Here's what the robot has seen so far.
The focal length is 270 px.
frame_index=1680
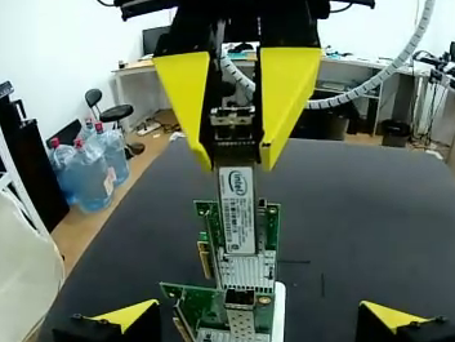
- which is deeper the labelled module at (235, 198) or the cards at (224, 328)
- The cards.
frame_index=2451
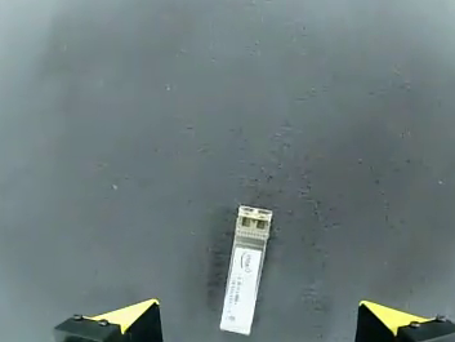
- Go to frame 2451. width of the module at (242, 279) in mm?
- About 13 mm.
